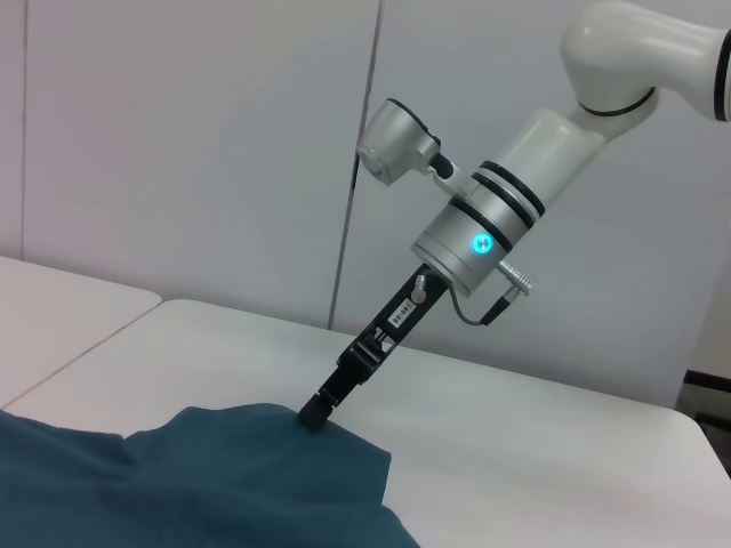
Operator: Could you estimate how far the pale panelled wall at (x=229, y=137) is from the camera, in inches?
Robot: 29.2 in
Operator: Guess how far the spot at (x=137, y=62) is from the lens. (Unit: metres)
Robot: 0.736 m
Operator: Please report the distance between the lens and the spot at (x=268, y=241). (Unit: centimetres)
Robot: 76.8 cm
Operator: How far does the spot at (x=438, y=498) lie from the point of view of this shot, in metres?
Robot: 0.506 m
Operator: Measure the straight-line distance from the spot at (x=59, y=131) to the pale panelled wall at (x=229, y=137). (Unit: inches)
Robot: 7.7 in
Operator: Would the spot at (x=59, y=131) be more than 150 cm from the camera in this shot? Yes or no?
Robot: no
